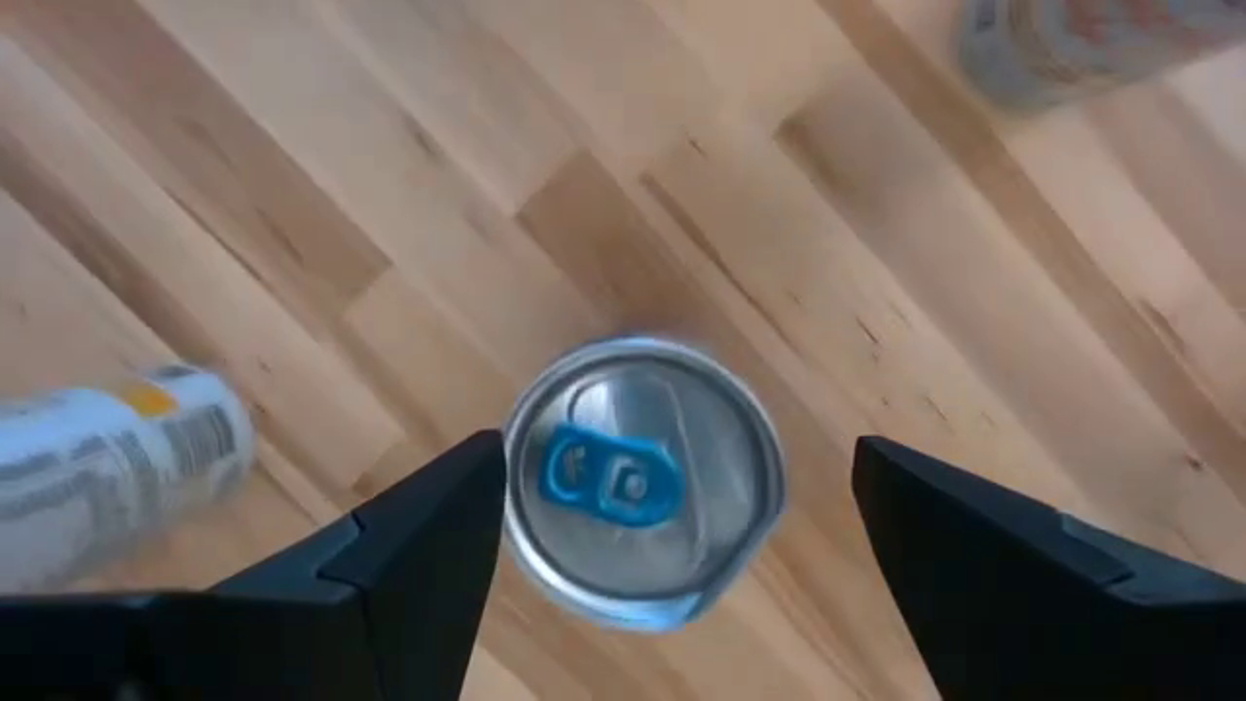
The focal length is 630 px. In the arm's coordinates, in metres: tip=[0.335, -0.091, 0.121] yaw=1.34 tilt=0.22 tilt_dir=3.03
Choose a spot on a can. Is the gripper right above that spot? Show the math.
Can: at (123, 454)
Going straight down, the gripper lands at: (672, 354)
Gap right in the picture: about -0.167 m
Gap up in the picture: about -0.023 m
Picture right, in the arm's axes = (cos(yaw), sin(yaw)) = (cos(1.34), sin(1.34)) = (0.229, 0.973)
Picture up, in the arm's axes = (-sin(yaw), cos(yaw)) = (-0.973, 0.229)
Move = gap right * picture right + gap up * picture up = -0.167 * (0.229, 0.973) + (-0.023) * (-0.973, 0.229) = (-0.016, -0.168) m
New position = tip + move = (0.335, -0.091) + (-0.016, -0.168) = (0.319, -0.259) m
Length of the move = sqrt((-0.016)^2 + (-0.168)^2) = 0.169 m
Lined up (within 0.02 m)? 0.169 >= 0.02, so no
